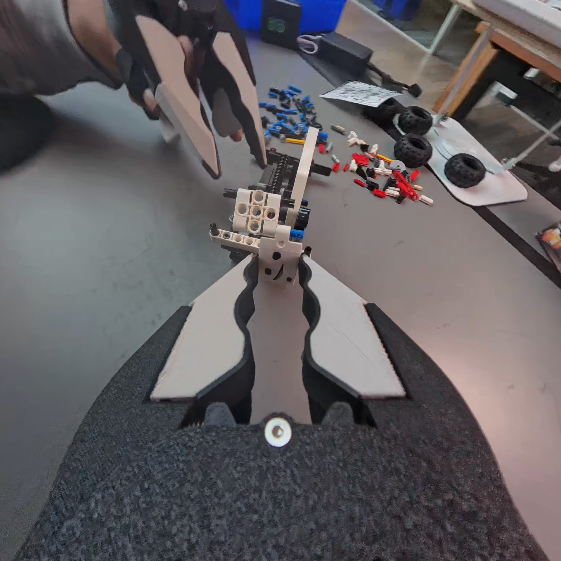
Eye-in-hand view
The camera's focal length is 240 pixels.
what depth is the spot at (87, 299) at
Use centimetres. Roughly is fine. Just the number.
18

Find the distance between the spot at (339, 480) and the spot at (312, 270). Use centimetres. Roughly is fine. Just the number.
9

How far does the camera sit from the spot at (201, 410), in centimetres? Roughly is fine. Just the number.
6

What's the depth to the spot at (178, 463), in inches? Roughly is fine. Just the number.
2

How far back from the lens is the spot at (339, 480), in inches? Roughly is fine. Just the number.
2

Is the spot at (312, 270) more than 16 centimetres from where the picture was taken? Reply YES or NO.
NO.

